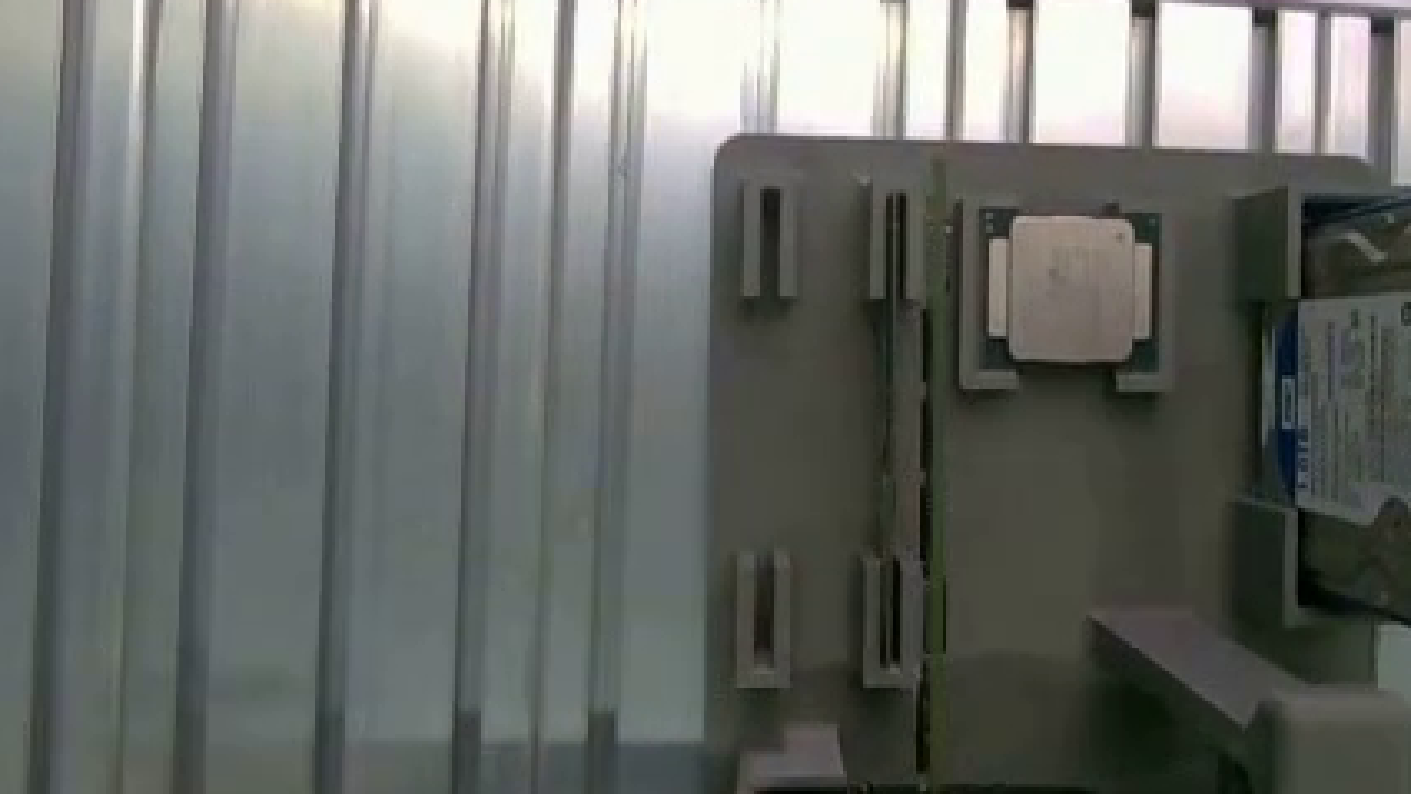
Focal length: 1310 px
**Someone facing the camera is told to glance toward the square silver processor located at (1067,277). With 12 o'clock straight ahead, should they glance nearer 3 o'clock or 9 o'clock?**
9 o'clock.

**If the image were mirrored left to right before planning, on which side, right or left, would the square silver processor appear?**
Left.

